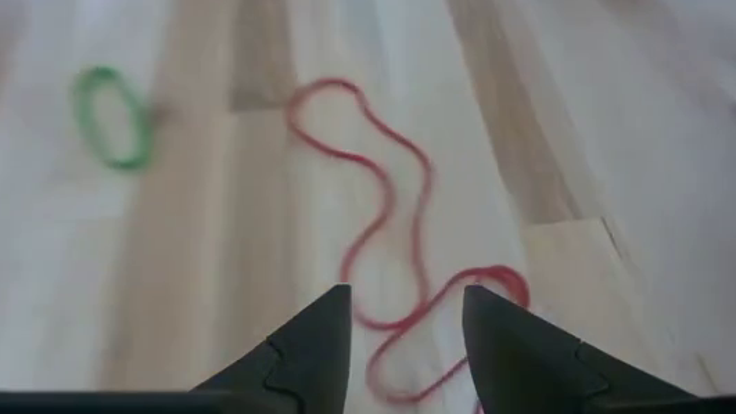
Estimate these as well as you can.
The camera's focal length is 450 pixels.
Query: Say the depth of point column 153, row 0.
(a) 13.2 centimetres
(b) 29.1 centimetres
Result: b
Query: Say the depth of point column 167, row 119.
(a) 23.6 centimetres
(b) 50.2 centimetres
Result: a
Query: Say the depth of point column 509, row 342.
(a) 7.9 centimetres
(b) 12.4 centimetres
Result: a
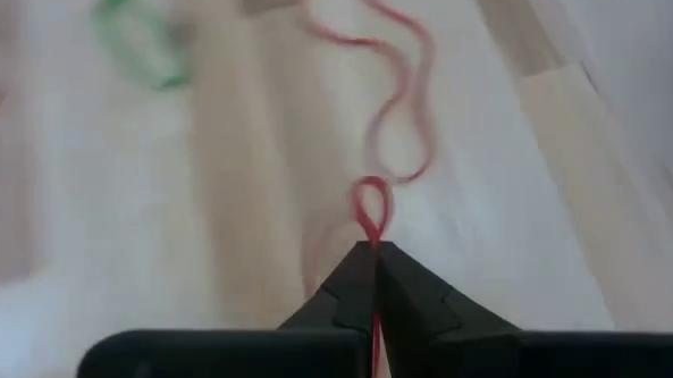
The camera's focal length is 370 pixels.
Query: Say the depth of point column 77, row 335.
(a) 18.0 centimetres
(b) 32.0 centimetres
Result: a
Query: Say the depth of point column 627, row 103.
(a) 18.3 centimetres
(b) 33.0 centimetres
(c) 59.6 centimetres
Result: a
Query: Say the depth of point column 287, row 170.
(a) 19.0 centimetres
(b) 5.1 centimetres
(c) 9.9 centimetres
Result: a
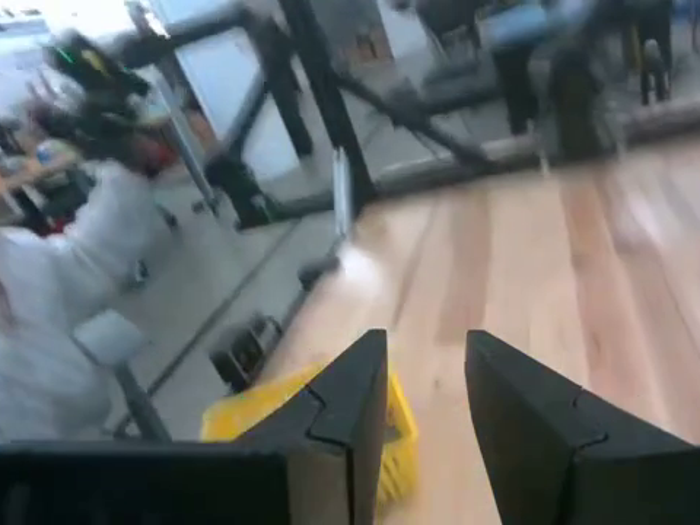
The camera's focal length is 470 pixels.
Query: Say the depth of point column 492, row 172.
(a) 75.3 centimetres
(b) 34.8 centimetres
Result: a
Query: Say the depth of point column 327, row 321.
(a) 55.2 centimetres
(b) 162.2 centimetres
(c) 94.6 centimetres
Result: a
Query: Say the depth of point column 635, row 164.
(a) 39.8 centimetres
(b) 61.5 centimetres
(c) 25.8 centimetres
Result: b
